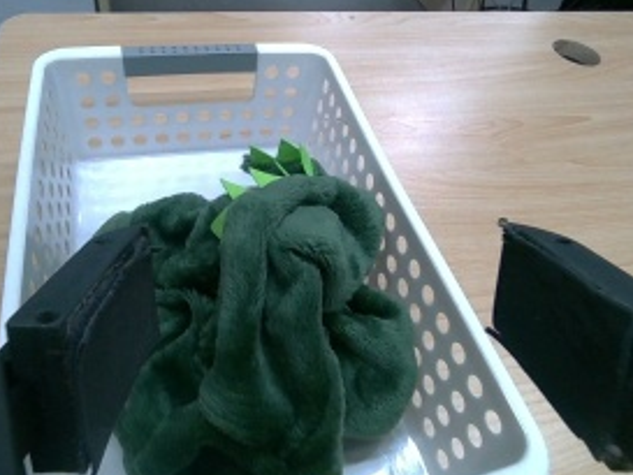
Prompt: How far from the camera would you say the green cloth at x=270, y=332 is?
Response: About 17.3 centimetres

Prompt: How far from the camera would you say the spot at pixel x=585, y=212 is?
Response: About 37.4 centimetres

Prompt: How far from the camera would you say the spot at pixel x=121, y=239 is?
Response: About 8.8 centimetres

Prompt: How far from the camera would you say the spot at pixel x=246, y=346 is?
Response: About 16.5 centimetres

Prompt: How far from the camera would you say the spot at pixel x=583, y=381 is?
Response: About 8.2 centimetres

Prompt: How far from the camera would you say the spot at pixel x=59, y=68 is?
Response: About 26.5 centimetres

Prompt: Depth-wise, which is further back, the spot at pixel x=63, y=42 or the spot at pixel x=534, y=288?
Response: The spot at pixel x=63, y=42

